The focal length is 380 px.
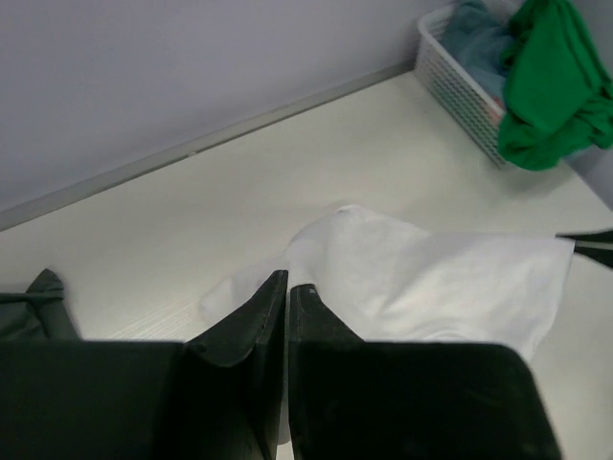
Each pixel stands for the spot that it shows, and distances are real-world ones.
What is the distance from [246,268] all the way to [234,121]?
259mm

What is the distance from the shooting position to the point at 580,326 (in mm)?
595

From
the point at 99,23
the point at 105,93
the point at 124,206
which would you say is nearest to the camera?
the point at 99,23

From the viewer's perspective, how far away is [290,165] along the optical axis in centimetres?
60.5

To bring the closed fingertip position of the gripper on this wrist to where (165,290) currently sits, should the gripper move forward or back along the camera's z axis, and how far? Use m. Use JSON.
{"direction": "forward", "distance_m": 0.339}

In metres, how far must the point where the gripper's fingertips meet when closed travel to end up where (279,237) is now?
0.404

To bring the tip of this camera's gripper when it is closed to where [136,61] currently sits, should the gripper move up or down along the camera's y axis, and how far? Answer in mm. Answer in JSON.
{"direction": "up", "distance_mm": 219}

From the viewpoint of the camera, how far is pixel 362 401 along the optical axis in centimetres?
3.1

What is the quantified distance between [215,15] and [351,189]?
311 mm

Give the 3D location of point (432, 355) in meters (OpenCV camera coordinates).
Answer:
(0.011, 0.011, 0.033)

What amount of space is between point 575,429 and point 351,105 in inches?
24.15

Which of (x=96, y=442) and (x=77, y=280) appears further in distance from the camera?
(x=77, y=280)

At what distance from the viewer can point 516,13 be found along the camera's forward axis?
0.638 meters

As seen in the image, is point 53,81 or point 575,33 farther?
point 575,33

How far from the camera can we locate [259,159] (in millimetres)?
598

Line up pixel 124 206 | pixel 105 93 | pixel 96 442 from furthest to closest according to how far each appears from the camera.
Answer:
pixel 124 206, pixel 105 93, pixel 96 442

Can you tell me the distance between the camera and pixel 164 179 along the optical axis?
551 mm

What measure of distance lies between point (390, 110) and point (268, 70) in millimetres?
251

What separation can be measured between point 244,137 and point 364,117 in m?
0.225

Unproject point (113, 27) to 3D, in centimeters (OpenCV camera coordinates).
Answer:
(-19.5, -21.5, 38.1)

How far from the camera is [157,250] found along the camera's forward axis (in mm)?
508

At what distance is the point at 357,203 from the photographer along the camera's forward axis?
60.1 cm

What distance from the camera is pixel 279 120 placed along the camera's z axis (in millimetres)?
641

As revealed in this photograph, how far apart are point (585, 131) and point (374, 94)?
35.0 cm

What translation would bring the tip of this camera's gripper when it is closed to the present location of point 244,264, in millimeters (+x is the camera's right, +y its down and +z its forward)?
(-76, 23, 375)

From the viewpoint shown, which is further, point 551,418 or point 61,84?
point 551,418

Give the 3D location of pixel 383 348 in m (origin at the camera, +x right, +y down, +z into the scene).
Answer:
(0.007, 0.010, 0.033)
